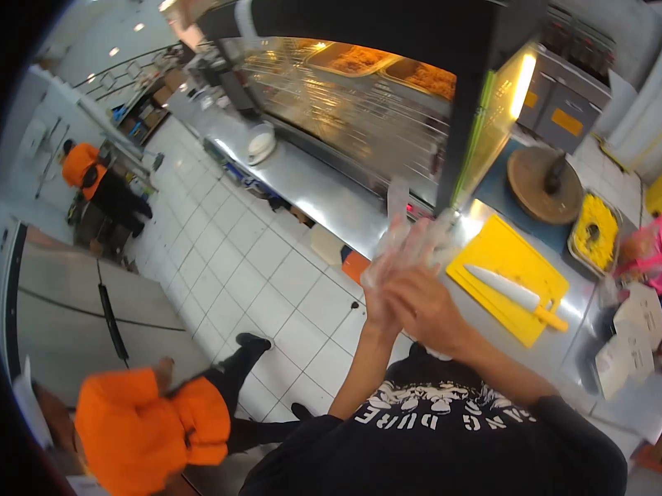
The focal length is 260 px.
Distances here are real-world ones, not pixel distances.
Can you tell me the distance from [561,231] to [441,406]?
2.289 ft

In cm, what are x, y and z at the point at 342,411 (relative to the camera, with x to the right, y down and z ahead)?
(0.8, 26.6, 35.3)

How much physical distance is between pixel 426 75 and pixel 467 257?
0.494 meters

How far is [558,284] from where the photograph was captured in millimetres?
514

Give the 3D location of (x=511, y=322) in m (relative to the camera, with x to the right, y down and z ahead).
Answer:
(0.474, 0.206, 0.534)

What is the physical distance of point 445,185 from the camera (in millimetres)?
440

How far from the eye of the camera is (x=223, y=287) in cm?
187.4

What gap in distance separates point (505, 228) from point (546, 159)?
293mm

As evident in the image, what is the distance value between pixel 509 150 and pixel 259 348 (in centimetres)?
170.0

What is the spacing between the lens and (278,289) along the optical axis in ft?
5.737

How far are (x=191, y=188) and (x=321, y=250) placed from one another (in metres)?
1.677

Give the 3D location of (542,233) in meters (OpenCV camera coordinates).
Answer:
(0.644, -0.046, 0.582)

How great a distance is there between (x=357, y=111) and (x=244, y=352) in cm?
145.4

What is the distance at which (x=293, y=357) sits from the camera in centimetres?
151.1

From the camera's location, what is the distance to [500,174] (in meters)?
0.698

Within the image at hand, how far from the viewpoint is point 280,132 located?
3.128 ft

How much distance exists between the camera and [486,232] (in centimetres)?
64.0

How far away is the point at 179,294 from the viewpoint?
2.010 metres
